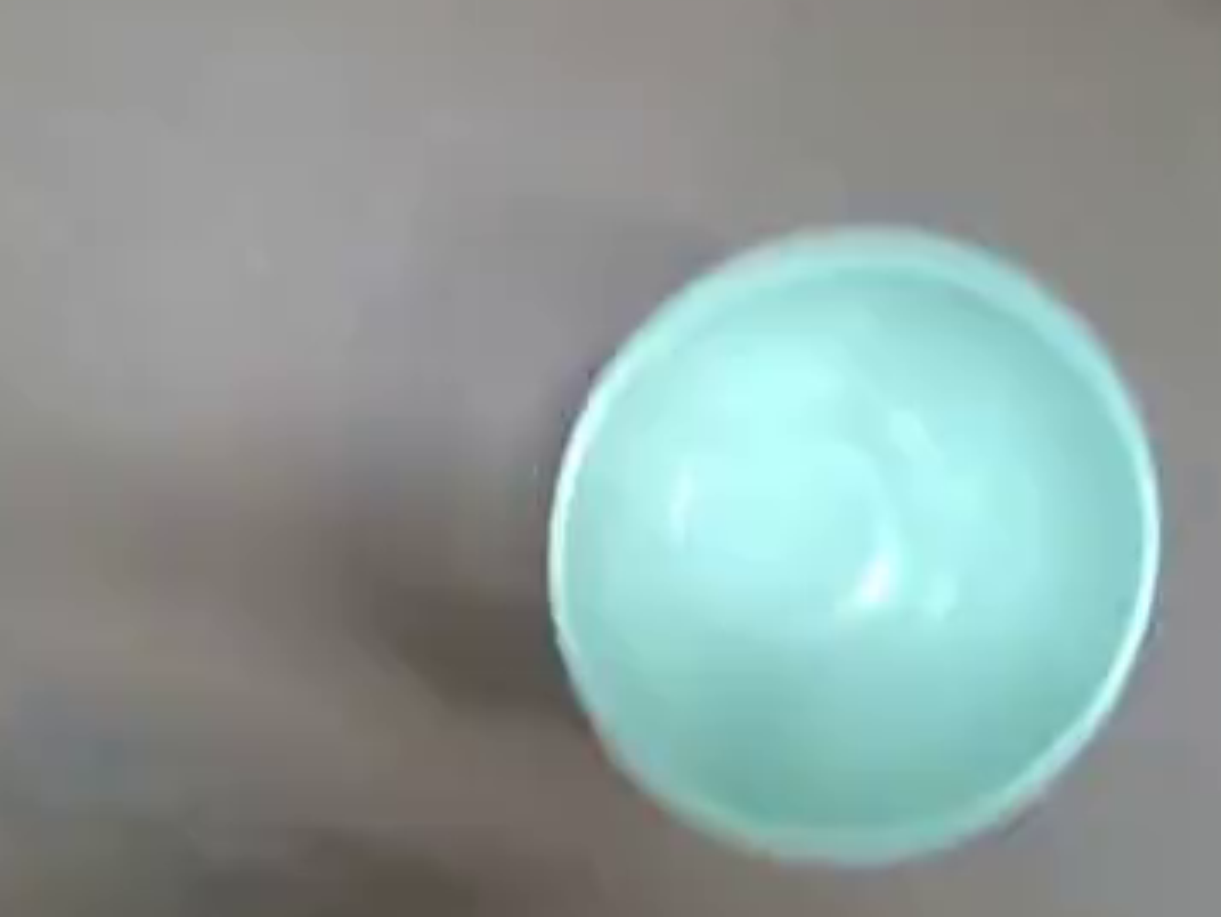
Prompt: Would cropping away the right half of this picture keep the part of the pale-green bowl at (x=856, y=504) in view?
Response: No.

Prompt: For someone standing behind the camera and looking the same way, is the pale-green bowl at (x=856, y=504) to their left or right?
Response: Right.

